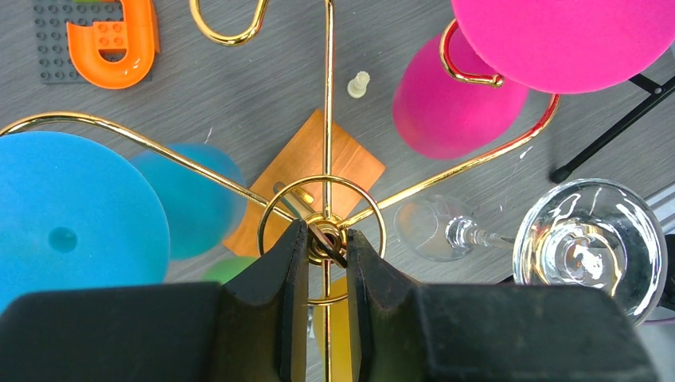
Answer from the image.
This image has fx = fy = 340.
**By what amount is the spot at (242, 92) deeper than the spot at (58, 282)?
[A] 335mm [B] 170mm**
A

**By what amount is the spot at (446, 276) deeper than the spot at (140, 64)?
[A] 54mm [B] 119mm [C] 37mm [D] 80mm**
D

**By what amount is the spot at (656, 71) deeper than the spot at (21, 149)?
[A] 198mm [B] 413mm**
B

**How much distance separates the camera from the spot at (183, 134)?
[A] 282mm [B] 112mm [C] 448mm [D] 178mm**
C

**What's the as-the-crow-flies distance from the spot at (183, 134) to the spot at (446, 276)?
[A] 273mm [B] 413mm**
B

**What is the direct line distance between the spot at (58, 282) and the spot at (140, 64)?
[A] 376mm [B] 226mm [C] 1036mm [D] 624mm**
A

